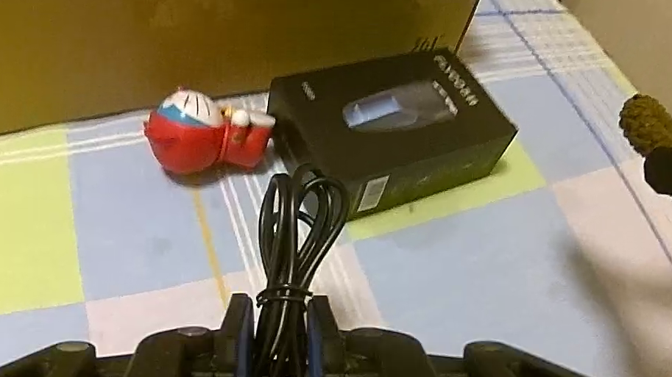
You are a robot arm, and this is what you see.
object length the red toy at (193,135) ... 2.6 inches
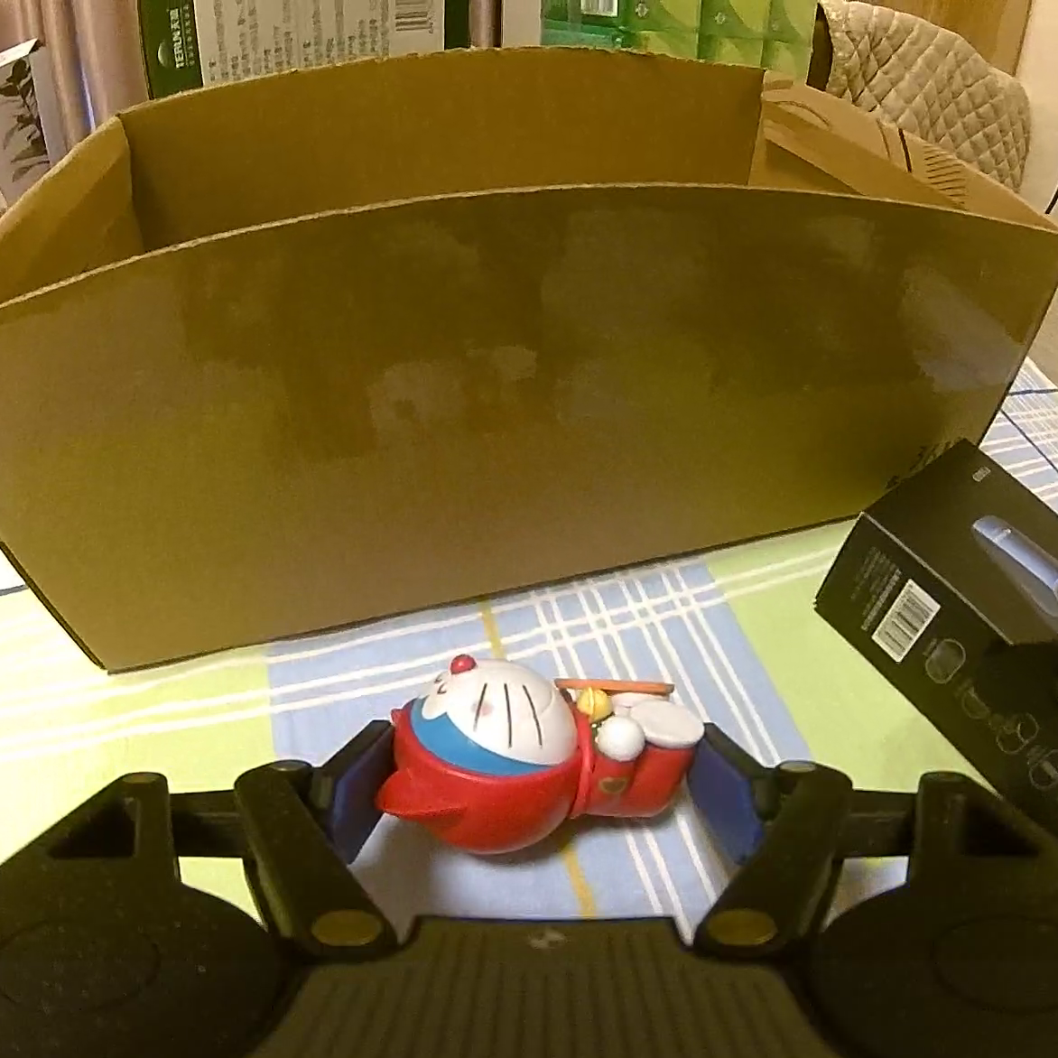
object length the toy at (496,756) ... 2.4 inches
